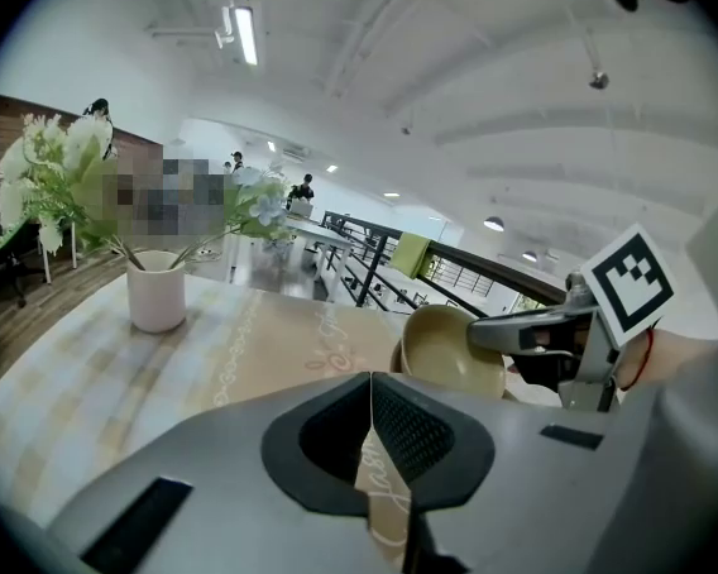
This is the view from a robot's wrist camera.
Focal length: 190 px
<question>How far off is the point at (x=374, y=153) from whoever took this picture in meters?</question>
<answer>Approx. 2.91 meters.</answer>
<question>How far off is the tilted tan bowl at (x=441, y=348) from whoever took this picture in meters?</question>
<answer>Approx. 0.19 meters.</answer>
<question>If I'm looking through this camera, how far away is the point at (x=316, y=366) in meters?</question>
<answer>Approx. 0.26 meters.</answer>
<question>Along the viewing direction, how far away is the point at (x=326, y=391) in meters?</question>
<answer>Approx. 0.08 meters.</answer>
